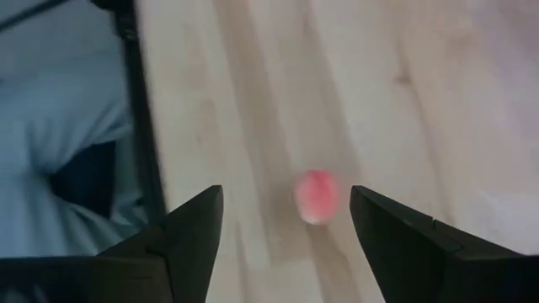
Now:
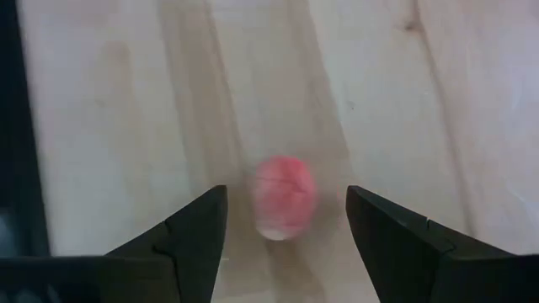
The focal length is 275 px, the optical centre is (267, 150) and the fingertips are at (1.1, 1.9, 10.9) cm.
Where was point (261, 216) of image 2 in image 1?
[302, 208]
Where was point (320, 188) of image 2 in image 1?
[342, 190]
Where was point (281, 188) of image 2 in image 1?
[315, 190]
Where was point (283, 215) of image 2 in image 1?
[317, 207]
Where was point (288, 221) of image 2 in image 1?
[320, 210]
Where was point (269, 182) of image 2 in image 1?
[306, 186]
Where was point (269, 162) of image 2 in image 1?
[306, 173]
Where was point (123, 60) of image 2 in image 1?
[211, 107]
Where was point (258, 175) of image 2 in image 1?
[299, 182]
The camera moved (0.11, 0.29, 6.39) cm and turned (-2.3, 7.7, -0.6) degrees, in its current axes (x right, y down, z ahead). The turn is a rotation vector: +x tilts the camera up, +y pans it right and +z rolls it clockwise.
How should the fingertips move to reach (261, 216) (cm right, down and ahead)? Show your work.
Match in image 1: (302, 208)
Lens distortion: small
Without the rotation = (302, 208) rotated by (2.3, -7.7, 0.6) degrees = (264, 196)
Shift in y = 196 - 216 = -20 px
Pixels from centre = 196 - 150 = 46 px
Depth = (focal length × move down - pixels from centre × move ahead) / shift = (275 × 0.29 - 46 × 6.39) / (-20) = (79.75 - 293.94) / (-20) = -214.19 / (-20) = 10.7 cm
Right of the camera = (x - centre x) × depth / focal length = (261 - 267) × 10.7 / 275 = -0.2 cm
Down from the camera = (y - centre y) × depth / focal length = (216 - 150) × 10.7 / 275 = 2.6 cm
Offset = (right, down, depth) - fingertips = (-0.2, 2.6, 10.7) - (1.1, 1.9, 10.9) = (-1.3, 0.7, -0.2) cm
Between the fingers? yes
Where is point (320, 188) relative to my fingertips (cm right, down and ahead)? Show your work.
Match in image 1: (342, 190)
Lens distortion: small
Without the rotation = (342, 190) rotated by (2.3, -7.7, 0.6) degrees = (303, 178)
Shift in x = 303 - 320 = -17 px
Pixels from centre = 303 - 267 = 36 px
Depth = (focal length × move right - pixels from centre × move ahead) / shift = (275 × 0.11 - 36 × 6.39) / (-17) = (30.25 - 230.04) / (-17) = -199.79 / (-17) = 11.8 cm
Right of the camera = (x - centre x) × depth / focal length = (320 - 267) × 11.8 / 275 = 2.3 cm
Down from the camera = (y - centre y) × depth / focal length = (188 - 150) × 11.8 / 275 = 1.6 cm
Offset = (right, down, depth) - fingertips = (2.3, 1.6, 11.8) - (1.1, 1.9, 10.9) = (1.2, -0.3, 0.9) cm
Between the fingers? maybe
